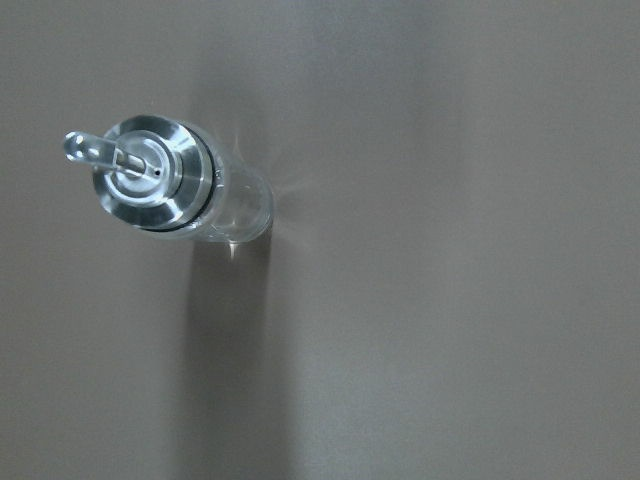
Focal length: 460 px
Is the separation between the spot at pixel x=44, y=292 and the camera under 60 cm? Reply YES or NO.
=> YES
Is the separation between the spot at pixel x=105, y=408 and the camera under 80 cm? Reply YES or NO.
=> YES
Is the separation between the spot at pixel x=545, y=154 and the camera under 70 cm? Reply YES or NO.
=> YES
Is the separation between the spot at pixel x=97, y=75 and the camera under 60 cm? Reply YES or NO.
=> YES
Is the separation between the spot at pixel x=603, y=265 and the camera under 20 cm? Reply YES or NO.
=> NO
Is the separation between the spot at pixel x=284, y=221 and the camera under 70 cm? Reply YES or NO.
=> YES
